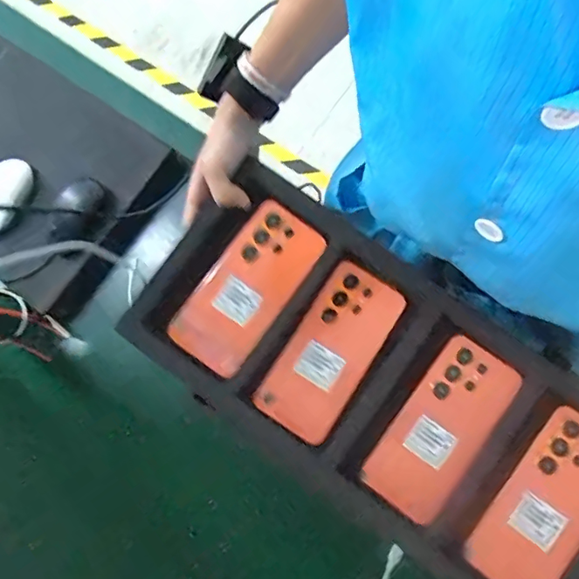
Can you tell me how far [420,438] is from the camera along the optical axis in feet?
1.62

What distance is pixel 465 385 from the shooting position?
19.42 inches

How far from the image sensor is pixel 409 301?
510 millimetres

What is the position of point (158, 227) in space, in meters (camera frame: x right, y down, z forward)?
(-0.190, -0.091, 0.753)

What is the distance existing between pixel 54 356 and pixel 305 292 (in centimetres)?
40.3

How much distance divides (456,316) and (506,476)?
15.4cm

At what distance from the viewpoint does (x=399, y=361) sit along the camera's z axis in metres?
0.51

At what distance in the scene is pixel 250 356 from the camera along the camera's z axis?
514mm

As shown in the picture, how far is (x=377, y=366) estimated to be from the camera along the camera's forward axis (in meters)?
0.51

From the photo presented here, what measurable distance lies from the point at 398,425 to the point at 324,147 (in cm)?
118.8

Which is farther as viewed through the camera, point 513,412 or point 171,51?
point 171,51

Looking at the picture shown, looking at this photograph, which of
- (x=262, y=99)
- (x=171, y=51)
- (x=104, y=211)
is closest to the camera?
(x=262, y=99)

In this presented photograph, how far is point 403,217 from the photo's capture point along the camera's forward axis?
0.41m

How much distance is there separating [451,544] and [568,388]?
7.10 inches

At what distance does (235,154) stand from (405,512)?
38.4 cm

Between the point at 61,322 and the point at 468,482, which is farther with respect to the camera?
the point at 61,322

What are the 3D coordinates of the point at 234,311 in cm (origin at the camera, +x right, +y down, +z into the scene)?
(-5.5, 2.2, 52.0)

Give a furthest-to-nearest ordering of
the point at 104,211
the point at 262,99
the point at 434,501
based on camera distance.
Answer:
the point at 104,211 > the point at 262,99 > the point at 434,501

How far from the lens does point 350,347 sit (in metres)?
0.51

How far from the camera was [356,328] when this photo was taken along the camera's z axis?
1.683 ft

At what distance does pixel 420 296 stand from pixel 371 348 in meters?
0.07

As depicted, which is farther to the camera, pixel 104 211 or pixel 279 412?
pixel 104 211

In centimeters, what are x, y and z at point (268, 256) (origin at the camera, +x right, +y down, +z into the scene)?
(-2.1, -3.4, 52.2)
